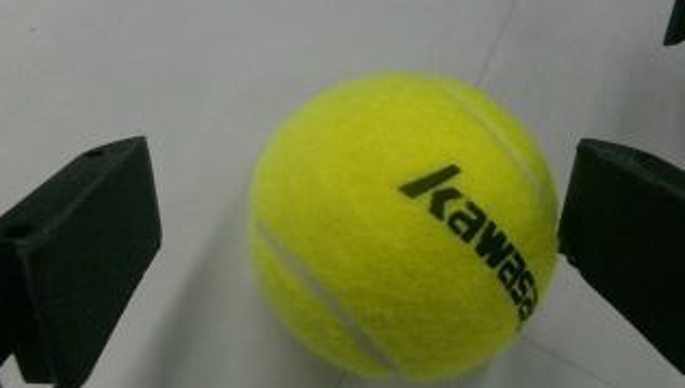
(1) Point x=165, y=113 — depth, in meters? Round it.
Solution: ~0.15 m.
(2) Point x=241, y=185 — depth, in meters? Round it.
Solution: ~0.14 m.
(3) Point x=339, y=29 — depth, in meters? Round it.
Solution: ~0.18 m.
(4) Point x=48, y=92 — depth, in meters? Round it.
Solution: ~0.14 m.
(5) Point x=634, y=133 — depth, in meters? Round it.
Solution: ~0.18 m.
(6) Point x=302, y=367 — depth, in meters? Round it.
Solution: ~0.12 m.
